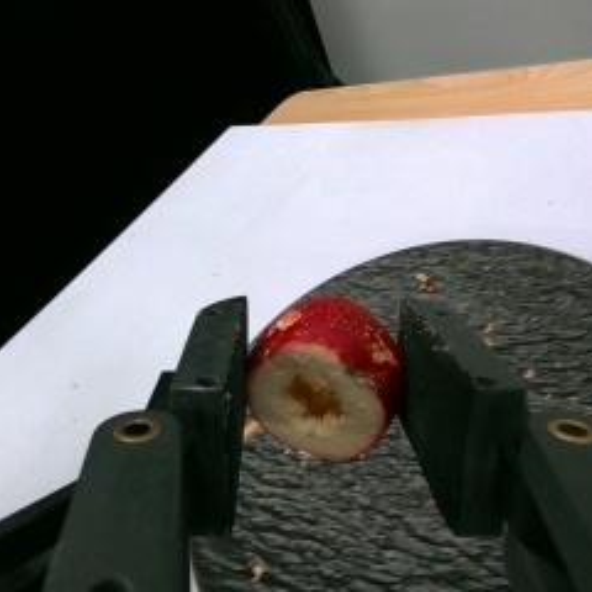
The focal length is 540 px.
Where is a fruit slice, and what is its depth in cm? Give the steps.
Position in the image: (321, 393)
Endpoints: (291, 444), (360, 307)
Size in pixels = sqrt((360 - 291)^2 + (444 - 307)^2) = 153 px
Actual size: about 2.7 cm
Depth = focal length * actual size / size in pixels = 540 * 2.7 / 153 = 9.5 cm
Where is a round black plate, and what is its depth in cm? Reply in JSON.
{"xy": [341, 529], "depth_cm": 21.2}
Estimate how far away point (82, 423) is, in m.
0.37
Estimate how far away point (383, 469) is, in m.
0.22
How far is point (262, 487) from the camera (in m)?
0.24
